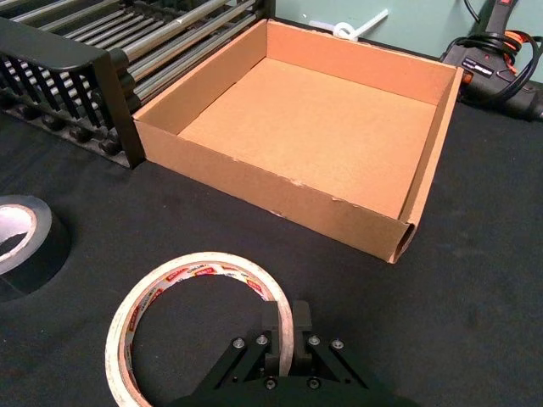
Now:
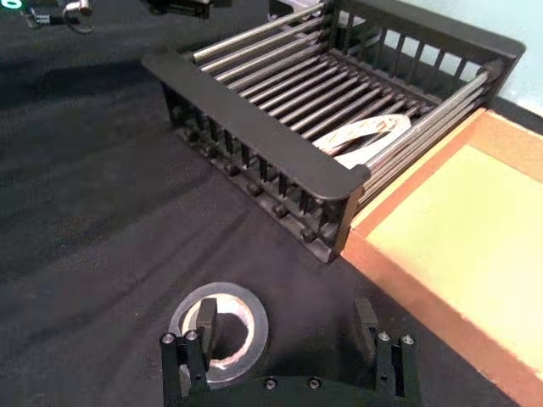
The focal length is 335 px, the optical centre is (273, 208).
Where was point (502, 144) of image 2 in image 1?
[290, 48]
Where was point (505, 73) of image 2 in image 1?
out of view
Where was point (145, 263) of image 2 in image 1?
out of view
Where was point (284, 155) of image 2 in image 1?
[25, 46]
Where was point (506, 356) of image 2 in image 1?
[272, 179]
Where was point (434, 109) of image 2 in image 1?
[198, 7]
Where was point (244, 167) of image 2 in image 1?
[35, 103]
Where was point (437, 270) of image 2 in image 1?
[237, 151]
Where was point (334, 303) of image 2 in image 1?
[139, 197]
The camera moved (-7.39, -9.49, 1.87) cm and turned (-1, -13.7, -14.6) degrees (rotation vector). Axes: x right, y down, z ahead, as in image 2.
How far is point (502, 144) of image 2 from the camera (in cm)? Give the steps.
Same point in image 1: (290, 48)
Lens distortion: small
Without the rotation = (290, 48) rotated by (1, 13.7, 14.6) degrees = (417, 52)
Shift in y = 52 - 144 = -92 px
Pixels from centre = 52 - 208 = -156 px
Depth = (focal length · move down - pixels from centre · move ahead) / shift = (335 · (-9.49) - (-156) · 1.87) / (-92) = (-3179.15 - (-291.72)) / (-92) = -2887.43 / (-92) = 31.4 cm
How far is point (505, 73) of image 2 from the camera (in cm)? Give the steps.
Same point in image 1: out of view, so can't triangulate
Depth ≈ 29.2 cm
